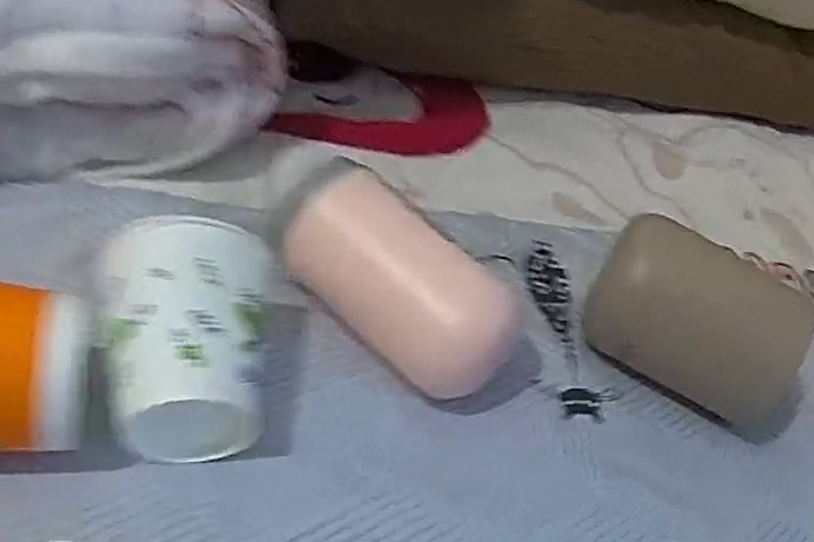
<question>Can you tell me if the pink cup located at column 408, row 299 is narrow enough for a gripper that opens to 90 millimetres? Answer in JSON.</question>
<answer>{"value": true}</answer>
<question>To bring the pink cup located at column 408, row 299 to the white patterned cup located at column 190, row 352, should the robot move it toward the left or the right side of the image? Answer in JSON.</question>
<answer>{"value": "left"}</answer>
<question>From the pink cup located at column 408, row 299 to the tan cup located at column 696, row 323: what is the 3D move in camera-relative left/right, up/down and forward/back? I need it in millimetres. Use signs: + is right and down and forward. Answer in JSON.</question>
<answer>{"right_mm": 140, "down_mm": 9, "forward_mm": 23}</answer>
